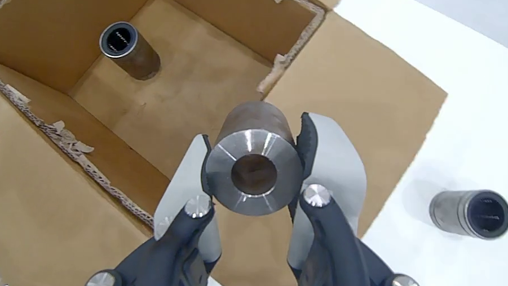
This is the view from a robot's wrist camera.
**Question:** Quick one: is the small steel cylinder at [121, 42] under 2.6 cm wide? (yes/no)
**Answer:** no

